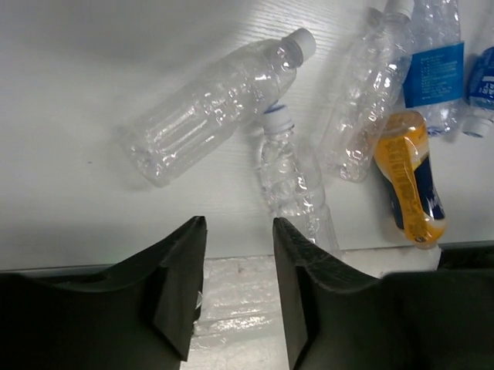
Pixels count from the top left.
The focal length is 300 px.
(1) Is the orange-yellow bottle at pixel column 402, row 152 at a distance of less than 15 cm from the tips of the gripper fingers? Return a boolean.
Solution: false
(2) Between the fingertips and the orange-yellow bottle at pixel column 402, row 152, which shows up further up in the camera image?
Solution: the orange-yellow bottle at pixel column 402, row 152
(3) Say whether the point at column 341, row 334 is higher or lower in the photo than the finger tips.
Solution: lower
